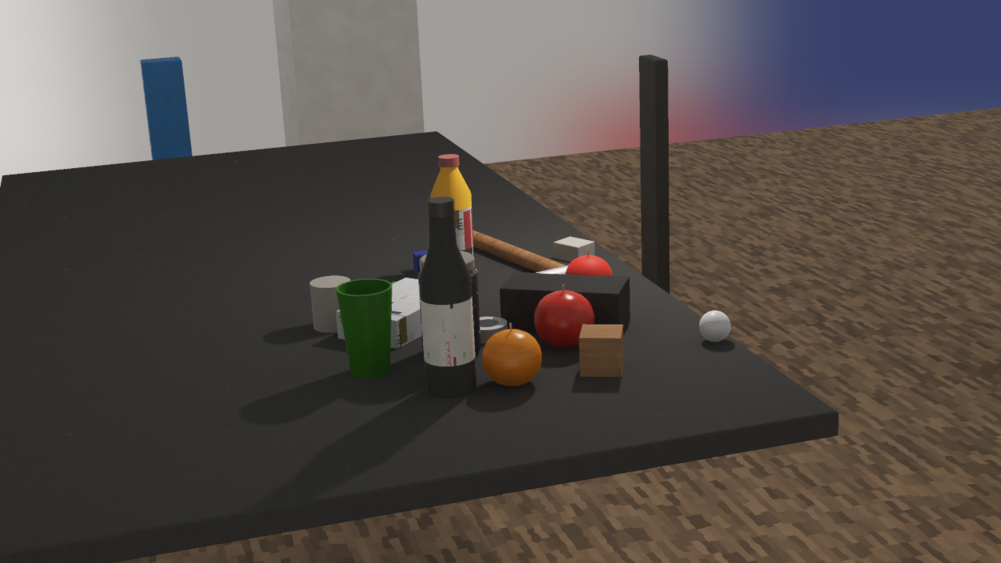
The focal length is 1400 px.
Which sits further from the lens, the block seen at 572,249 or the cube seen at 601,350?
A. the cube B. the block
B
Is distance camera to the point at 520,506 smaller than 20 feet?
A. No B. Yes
B
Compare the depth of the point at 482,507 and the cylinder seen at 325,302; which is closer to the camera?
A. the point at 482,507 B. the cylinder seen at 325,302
B
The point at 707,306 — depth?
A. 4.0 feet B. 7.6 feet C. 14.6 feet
C
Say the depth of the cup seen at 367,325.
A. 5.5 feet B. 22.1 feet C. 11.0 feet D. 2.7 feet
A
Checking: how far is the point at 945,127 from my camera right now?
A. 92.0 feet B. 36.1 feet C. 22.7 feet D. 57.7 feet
C
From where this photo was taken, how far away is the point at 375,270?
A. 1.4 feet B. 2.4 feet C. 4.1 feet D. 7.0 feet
D
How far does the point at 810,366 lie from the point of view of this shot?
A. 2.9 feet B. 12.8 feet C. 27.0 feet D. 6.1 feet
B
